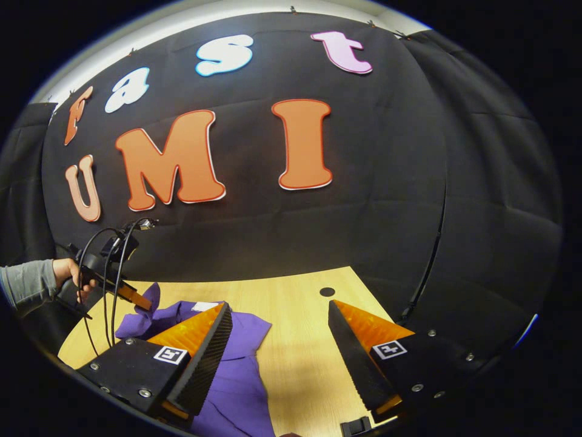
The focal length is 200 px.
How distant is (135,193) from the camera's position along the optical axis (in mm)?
478

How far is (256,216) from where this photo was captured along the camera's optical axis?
59.0 centimetres

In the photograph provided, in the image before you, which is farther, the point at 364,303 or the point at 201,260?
the point at 201,260

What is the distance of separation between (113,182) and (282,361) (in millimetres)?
787

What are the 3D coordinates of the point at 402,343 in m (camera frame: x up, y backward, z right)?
(-0.069, -0.067, 0.058)

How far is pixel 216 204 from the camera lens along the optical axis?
0.549m

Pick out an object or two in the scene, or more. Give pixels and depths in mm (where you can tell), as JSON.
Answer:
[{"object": "garment", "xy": [241, 370], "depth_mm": 289}, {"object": "table", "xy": [302, 352], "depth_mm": 362}, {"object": "grey sleeve", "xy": [26, 286]}]

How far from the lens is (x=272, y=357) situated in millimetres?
347

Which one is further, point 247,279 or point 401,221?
point 247,279

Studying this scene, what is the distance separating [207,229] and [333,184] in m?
0.426

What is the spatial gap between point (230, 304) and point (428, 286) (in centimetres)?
90.5

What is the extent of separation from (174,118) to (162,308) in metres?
0.710

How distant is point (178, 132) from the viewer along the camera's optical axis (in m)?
0.428

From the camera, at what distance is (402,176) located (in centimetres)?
57.9

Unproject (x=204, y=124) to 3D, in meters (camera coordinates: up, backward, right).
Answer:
(0.293, -0.435, -0.227)

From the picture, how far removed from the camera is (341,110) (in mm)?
473

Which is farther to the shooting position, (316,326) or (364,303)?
(364,303)

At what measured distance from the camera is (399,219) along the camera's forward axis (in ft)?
2.109
